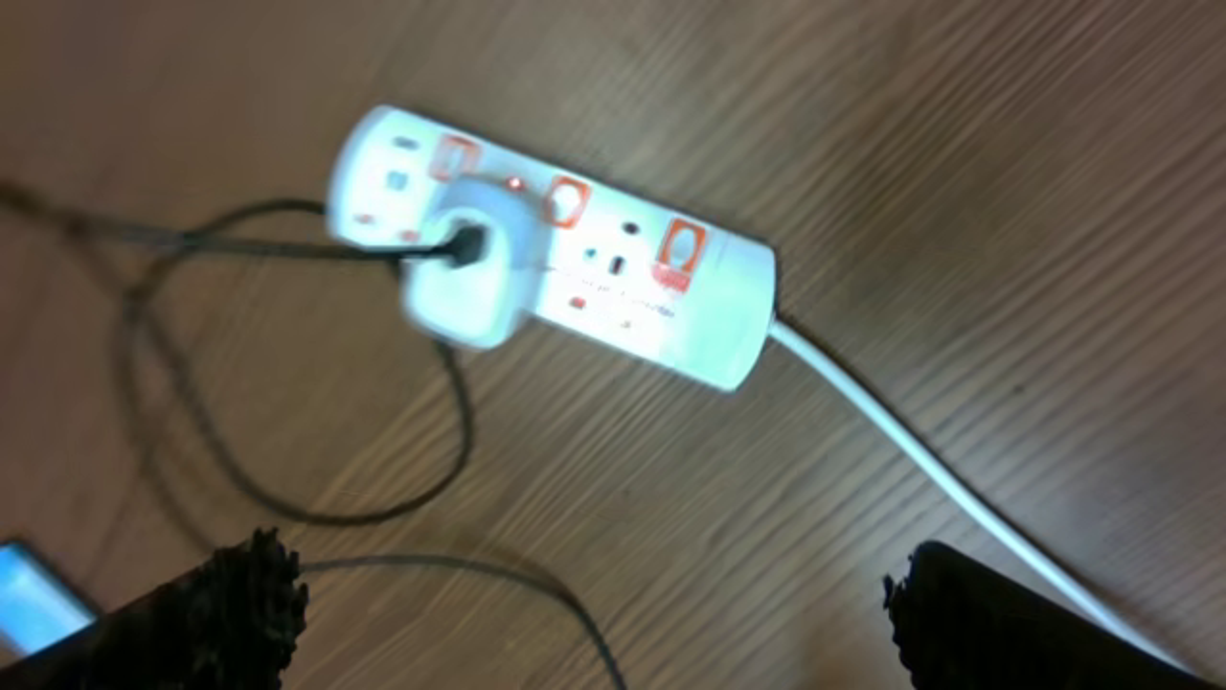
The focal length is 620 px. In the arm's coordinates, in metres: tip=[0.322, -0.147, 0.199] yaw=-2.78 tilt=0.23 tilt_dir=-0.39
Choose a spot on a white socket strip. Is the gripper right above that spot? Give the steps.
White socket strip: pixel (658, 284)
Spot straight below the gripper: (681, 311)
Gap right in the picture: about -0.011 m
Gap up in the picture: about 0.012 m
Picture right, in the arm's axes = (cos(yaw), sin(yaw)) = (cos(-2.78), sin(-2.78)) = (-0.935, -0.354)
Picture up, in the arm's axes = (-sin(yaw), cos(yaw)) = (0.354, -0.935)
Move = gap right * picture right + gap up * picture up = -0.011 * (-0.935, -0.354) + 0.012 * (0.354, -0.935) = (0.015, -0.007) m
New position = tip + move = (0.322, -0.147) + (0.015, -0.007) = (0.337, -0.154) m
Distance to move = sqrt(0.015^2 + (-0.007)^2) = 0.017 m
Lined up (within 0.02 m)? 0.017 < 0.02, so yes
